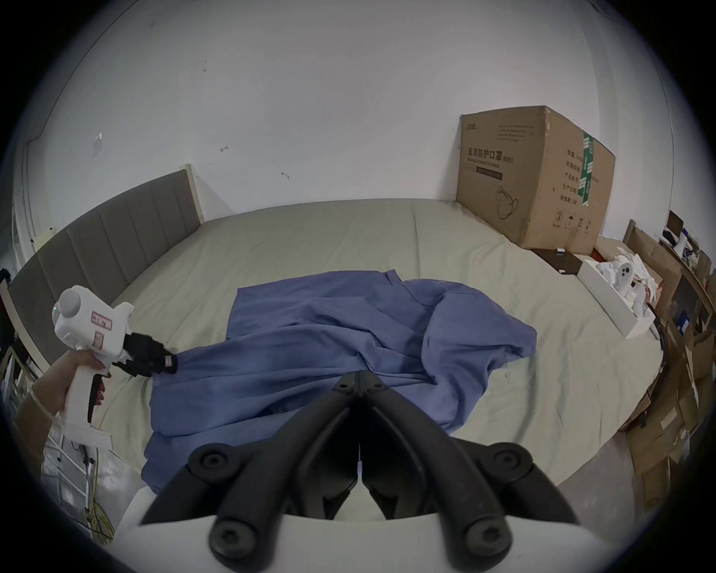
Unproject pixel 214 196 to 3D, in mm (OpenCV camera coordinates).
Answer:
(-838, -527, 980)

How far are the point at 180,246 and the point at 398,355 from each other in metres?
1.020

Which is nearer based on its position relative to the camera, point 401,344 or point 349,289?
point 401,344

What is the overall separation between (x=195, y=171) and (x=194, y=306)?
3.400 feet

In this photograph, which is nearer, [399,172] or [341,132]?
[341,132]

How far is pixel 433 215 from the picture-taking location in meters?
0.791

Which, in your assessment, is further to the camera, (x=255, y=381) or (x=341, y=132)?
(x=341, y=132)

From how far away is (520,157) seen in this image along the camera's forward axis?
48.8cm

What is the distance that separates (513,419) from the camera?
18.4 cm

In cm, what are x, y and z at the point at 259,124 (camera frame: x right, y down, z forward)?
(-49.3, -81.4, 78.5)

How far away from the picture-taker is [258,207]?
3.444 ft

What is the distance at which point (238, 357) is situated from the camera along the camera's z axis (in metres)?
0.258

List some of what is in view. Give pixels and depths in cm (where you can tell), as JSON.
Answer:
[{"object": "shirt", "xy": [349, 329], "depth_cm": 30.3}, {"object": "large cardboard box", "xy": [542, 173]}]

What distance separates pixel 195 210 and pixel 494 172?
1.522 metres

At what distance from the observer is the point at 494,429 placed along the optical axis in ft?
0.594

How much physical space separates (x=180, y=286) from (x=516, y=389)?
769 mm

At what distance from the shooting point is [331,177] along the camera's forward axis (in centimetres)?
98.2

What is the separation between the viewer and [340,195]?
1.040 metres
